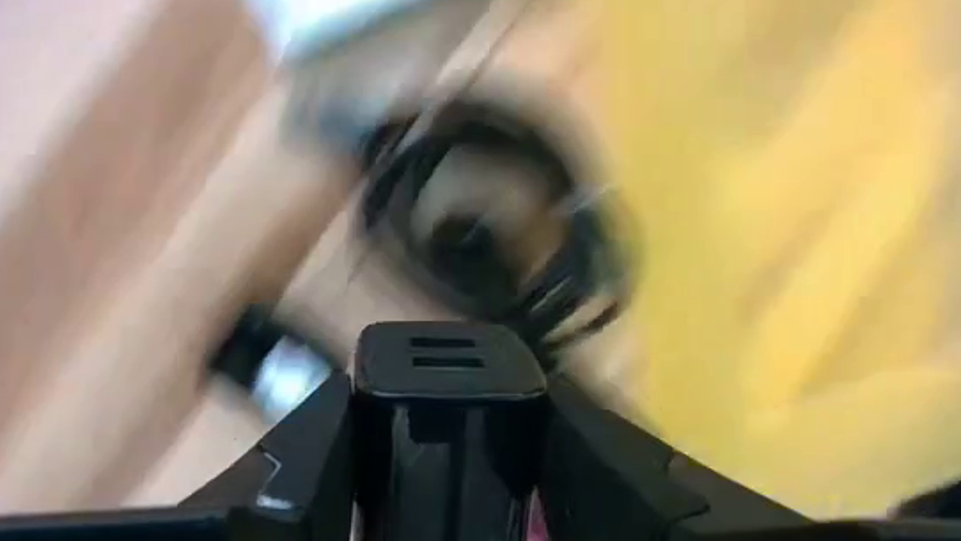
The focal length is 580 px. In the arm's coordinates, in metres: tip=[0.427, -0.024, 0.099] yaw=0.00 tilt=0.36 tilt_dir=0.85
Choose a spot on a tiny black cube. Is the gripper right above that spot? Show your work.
Tiny black cube: at (440, 449)
Where the gripper would land: (461, 409)
Offset right in the picture ≈ -0.011 m
Offset up in the picture ≈ 0.000 m
Picture right, in the arm's axes = (cos(yaw), sin(yaw)) = (cos(0.00), sin(0.00)) = (1.000, 0.000)
Picture up, in the arm's axes = (-sin(yaw), cos(yaw)) = (0.000, 1.000)
Move = offset right · picture right + offset up · picture up = -0.011 · (1.000, 0.000) + 0.000 · (0.000, 1.000) = (-0.011, 0.000) m
New position = tip + move = (0.427, -0.024) + (-0.011, 0.000) = (0.416, -0.024) m
Length of the move = √((-0.011)² + 0.000²) = 0.011 m
Lined up (within 0.02 m)? 0.011 < 0.02, so yes
